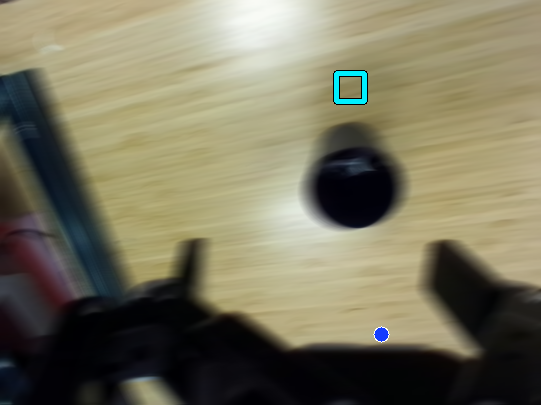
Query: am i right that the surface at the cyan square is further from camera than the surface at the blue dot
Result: No
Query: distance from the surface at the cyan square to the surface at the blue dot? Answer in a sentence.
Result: The distance separating the surface at the cyan square and the surface at the blue dot is roughly 37.6 centimeters.
